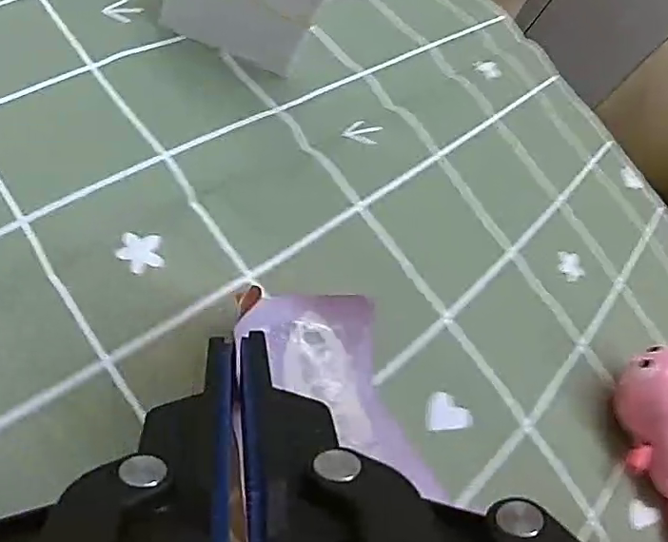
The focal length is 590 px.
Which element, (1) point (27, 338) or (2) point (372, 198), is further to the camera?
(2) point (372, 198)

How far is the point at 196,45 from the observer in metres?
0.204

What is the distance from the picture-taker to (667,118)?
377 millimetres

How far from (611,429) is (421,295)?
10.1cm

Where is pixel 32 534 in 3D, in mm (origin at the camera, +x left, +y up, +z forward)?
(40, -38, 68)

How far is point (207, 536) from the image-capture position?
71mm

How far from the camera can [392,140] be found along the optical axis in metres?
0.223

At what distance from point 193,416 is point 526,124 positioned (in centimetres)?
23.2

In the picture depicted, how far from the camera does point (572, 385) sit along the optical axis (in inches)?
8.23

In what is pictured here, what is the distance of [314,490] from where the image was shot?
0.079 m

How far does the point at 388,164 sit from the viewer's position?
216mm

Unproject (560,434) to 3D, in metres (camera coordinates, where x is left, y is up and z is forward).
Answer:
(-0.084, -0.060, 0.197)

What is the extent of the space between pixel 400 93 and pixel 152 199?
120 mm

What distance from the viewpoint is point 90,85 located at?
17.7cm

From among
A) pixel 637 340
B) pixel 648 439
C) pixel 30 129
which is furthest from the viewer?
pixel 637 340

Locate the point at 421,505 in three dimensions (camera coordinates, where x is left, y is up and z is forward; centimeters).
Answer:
(-1.3, -3.2, 7.5)

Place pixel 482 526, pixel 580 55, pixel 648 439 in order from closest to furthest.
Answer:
pixel 482 526, pixel 648 439, pixel 580 55

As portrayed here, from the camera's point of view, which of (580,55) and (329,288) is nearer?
(329,288)

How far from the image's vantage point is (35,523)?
2.73 inches

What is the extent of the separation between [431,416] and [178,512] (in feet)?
0.382

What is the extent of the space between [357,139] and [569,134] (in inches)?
5.40

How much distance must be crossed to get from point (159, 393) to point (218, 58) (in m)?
0.127

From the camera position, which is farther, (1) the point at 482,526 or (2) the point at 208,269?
(2) the point at 208,269
